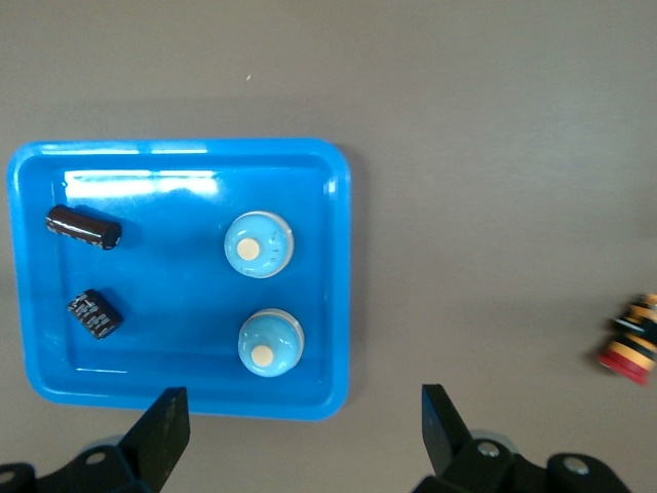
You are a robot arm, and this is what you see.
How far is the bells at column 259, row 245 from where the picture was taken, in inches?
13.8

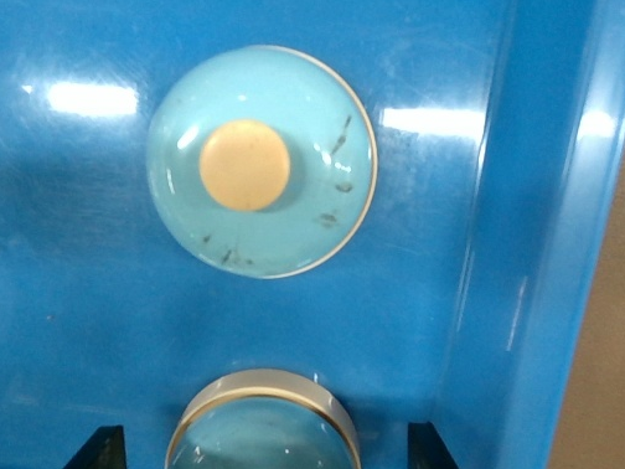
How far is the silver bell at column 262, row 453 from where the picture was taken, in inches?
5.1

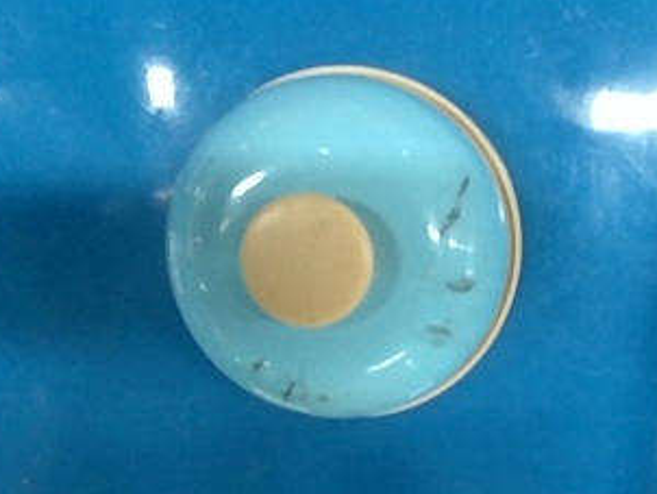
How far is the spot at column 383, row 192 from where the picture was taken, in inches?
5.2

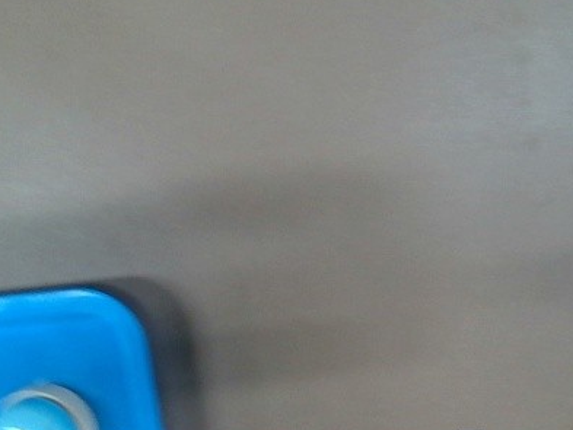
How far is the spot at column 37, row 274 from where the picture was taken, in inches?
14.4

